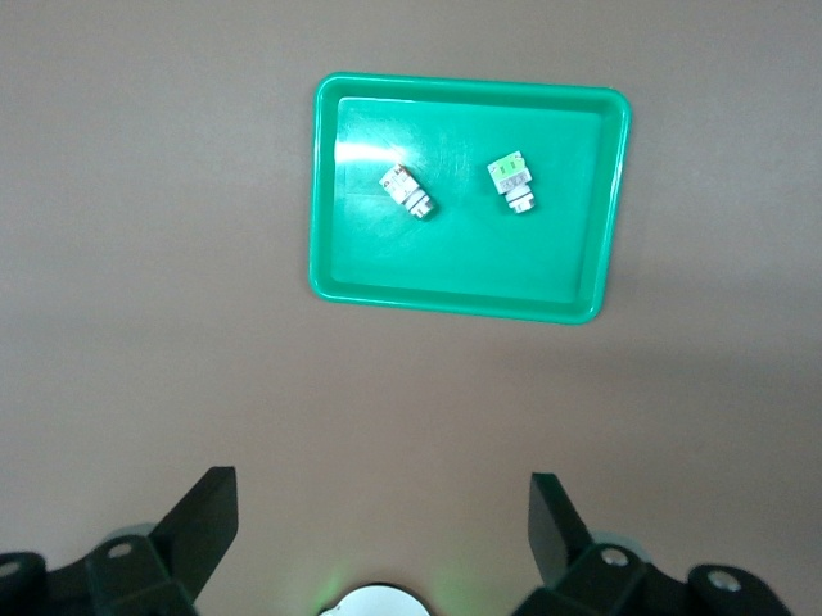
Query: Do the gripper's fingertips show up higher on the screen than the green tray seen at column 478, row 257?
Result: no
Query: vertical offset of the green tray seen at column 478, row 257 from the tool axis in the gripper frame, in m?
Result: up by 0.091 metres
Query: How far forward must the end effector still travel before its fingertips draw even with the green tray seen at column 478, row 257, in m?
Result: 0.429 metres
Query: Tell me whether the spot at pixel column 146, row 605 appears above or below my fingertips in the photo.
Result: below
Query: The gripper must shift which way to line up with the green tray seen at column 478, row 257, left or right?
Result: right
